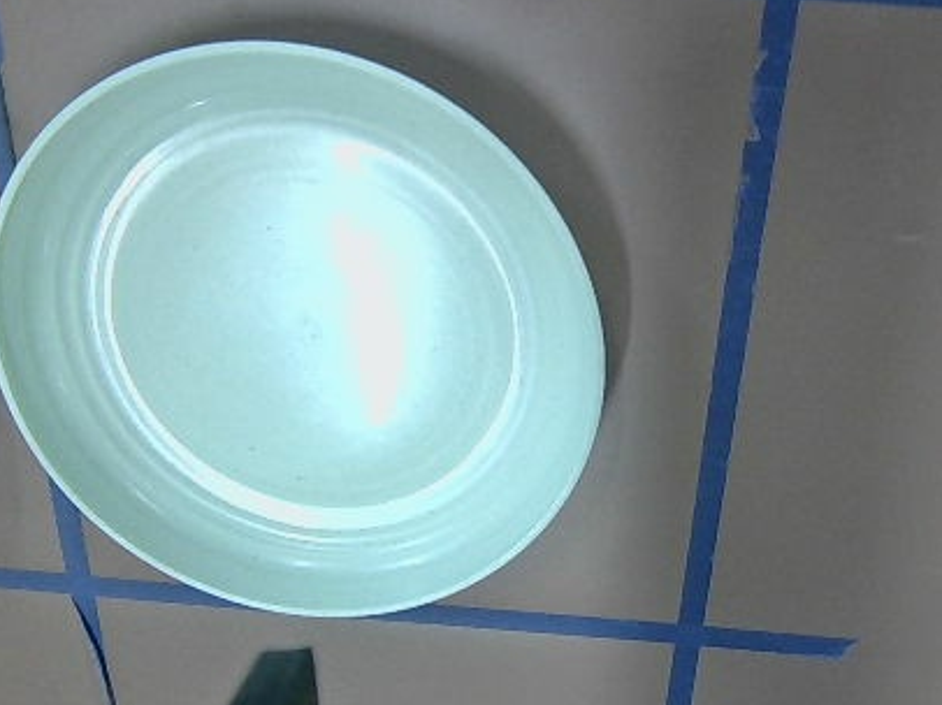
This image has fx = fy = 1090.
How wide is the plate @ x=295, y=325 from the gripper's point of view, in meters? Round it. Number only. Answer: 0.19
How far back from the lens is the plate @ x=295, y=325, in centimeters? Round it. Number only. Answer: 36
